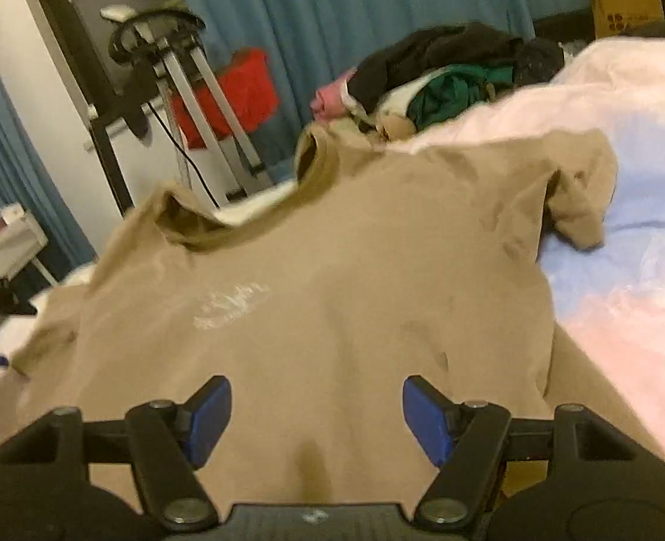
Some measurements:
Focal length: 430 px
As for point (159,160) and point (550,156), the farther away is point (159,160).
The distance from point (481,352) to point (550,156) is 19.8 cm.
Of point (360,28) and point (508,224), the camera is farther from point (360,28).
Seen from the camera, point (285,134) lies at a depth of 148.2 cm.
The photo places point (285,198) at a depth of 47.0 cm.
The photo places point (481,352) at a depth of 21.6 cm.
